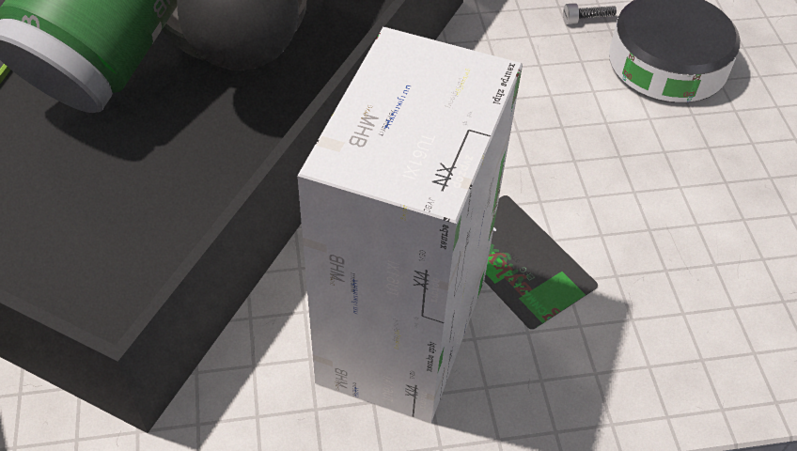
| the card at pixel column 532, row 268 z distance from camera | 22 inches |
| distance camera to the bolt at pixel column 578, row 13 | 27 inches |
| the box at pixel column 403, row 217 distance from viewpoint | 15 inches |
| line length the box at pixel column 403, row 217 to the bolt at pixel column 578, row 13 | 15 inches |
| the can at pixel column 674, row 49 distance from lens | 25 inches |
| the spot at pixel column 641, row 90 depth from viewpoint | 25 inches |
